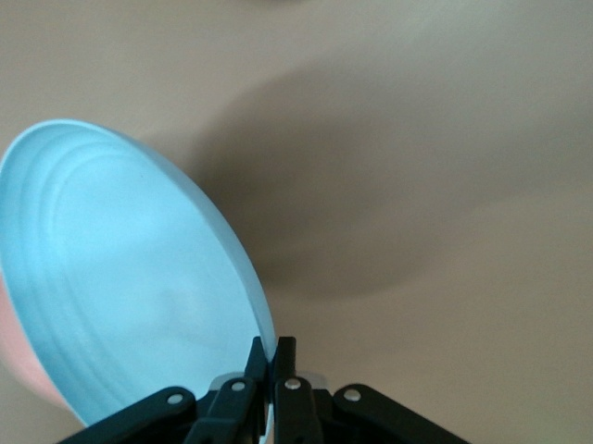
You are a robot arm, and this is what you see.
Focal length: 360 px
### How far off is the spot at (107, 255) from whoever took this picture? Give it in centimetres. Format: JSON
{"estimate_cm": 18.8}

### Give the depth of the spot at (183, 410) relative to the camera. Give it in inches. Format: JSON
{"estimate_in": 4.1}

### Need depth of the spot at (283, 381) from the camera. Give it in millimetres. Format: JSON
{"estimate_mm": 119}

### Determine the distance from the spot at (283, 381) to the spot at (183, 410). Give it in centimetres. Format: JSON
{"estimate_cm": 3.2}

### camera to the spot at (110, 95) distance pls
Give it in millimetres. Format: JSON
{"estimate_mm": 303}

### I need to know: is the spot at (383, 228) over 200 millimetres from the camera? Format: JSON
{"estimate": true}

